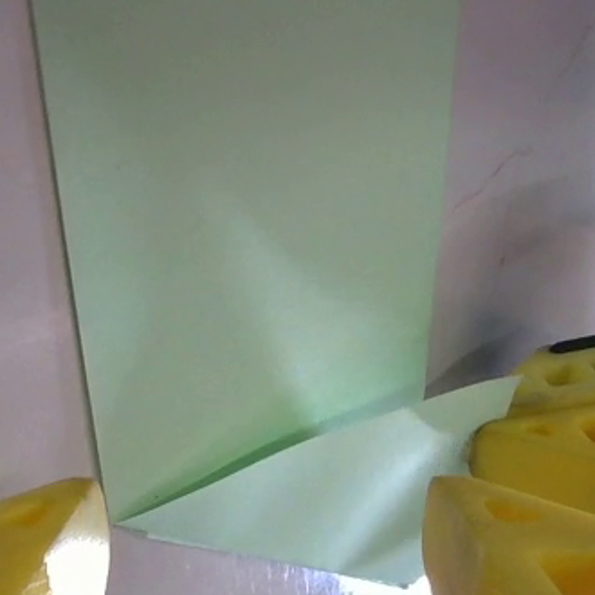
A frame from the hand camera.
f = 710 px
The narrow rectangle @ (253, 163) lies roughly 0.06 m from the fingertips.
